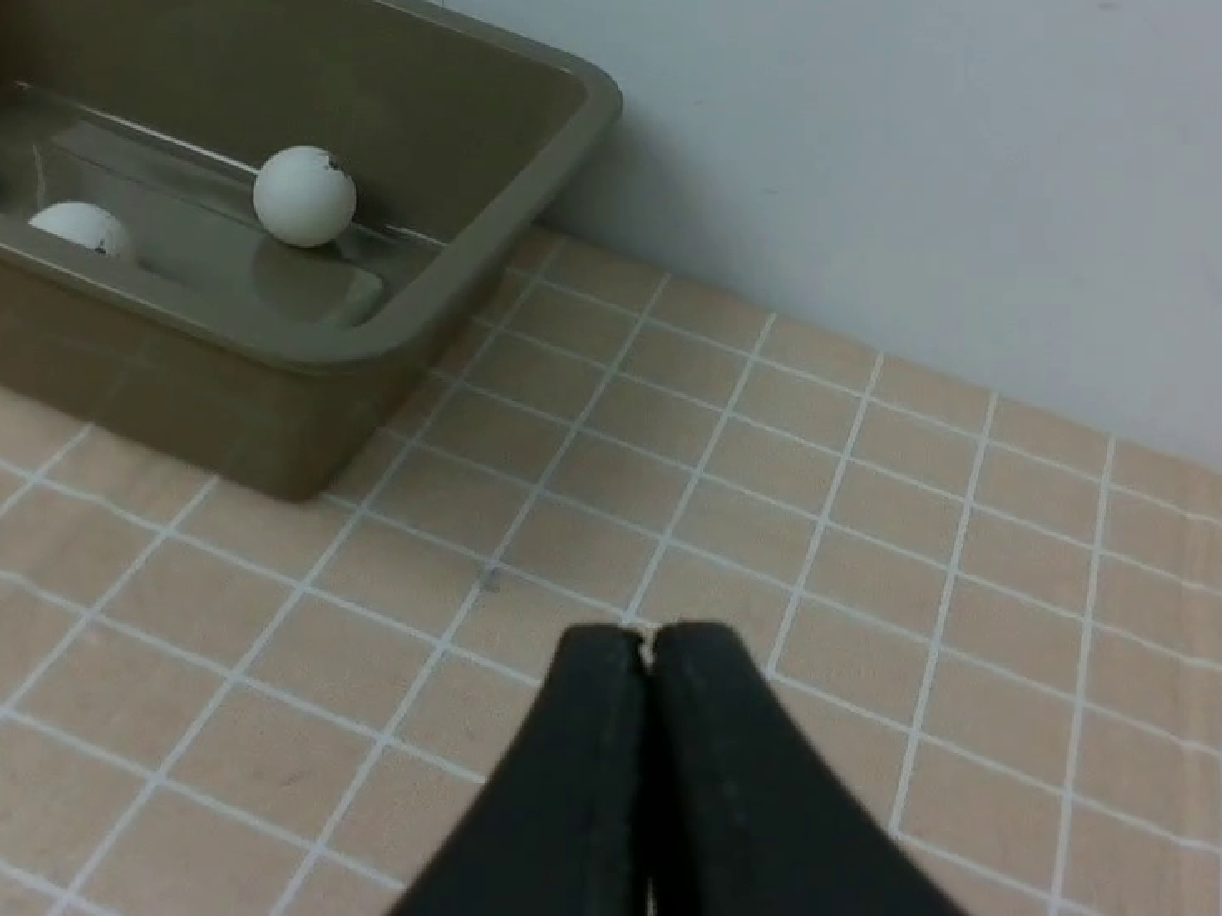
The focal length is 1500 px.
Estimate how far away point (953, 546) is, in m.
0.542
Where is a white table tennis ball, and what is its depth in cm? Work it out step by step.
Position in the image: (303, 182)
Edges: (253, 196), (354, 196)
Size in the image = 354 - 253 = 101 px
Actual size ≈ 3.9 cm
Depth = focal length · actual size / size in the image = 1500 · 3.9 / 101 = 57.9 cm
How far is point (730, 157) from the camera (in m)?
0.620
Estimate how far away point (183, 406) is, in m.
0.475
